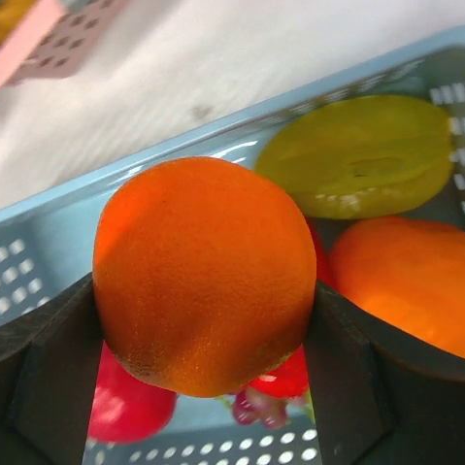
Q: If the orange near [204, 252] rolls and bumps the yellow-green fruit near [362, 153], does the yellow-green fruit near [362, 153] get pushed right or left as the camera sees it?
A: right
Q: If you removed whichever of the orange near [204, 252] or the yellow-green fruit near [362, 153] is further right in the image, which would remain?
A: the orange
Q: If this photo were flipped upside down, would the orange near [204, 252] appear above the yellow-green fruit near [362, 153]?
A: yes
